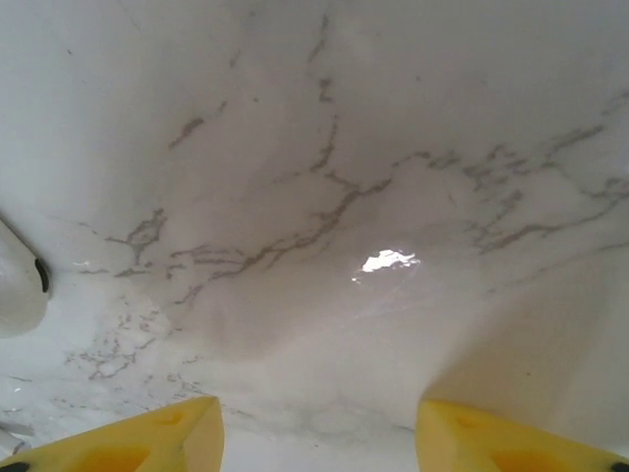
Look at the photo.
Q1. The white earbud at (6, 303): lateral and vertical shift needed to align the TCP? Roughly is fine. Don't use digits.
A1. Seventy-one millimetres to the left, then twenty millimetres up

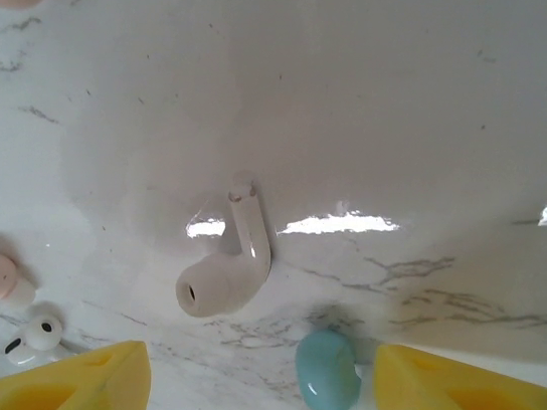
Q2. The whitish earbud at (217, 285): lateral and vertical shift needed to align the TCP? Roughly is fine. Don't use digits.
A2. Eleven millimetres to the left, then nineteen millimetres up

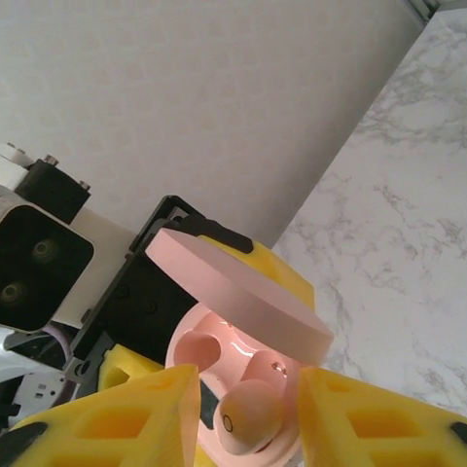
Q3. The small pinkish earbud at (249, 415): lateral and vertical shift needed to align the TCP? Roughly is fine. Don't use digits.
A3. One millimetre to the left, then five millimetres down

